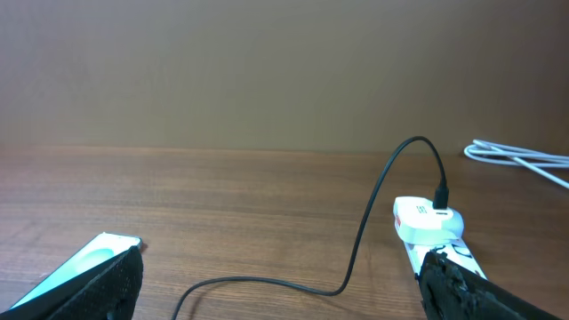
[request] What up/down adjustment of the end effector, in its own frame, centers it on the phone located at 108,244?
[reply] 18.1 cm down
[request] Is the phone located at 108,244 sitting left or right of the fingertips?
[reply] Left
